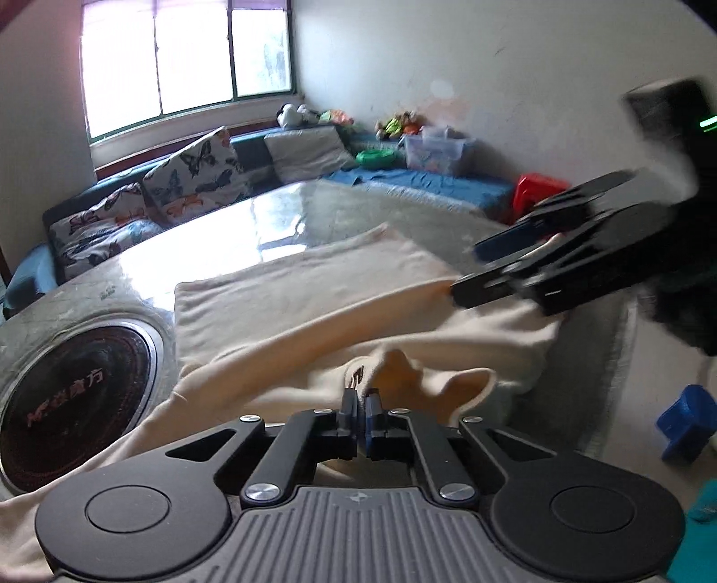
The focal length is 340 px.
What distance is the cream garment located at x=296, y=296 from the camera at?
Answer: about 32.0 centimeters
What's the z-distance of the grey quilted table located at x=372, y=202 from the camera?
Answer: about 56.3 centimeters
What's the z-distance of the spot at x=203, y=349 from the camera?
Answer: about 26.2 centimeters
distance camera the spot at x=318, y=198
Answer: about 60.5 centimeters
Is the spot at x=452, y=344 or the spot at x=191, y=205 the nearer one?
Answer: the spot at x=452, y=344
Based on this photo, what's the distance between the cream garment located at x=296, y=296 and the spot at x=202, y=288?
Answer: about 12.4 centimeters
